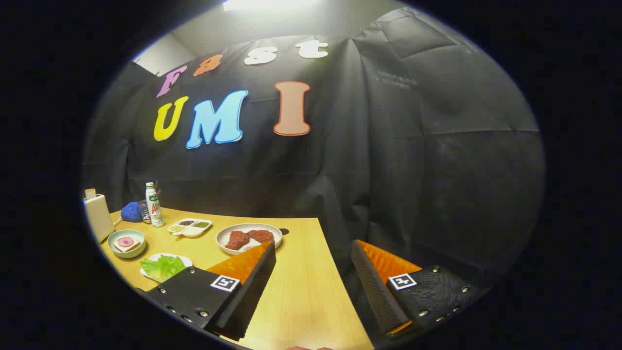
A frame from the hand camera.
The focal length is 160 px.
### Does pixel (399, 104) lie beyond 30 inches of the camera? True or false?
False

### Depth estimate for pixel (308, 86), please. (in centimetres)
It's about 62.3 centimetres away.

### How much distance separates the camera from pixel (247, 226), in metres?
Around 0.434 metres.

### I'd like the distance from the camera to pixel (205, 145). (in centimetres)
I'd say 62.1 centimetres.

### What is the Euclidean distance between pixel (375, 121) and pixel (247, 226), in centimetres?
~64.7 centimetres

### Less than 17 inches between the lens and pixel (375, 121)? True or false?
False

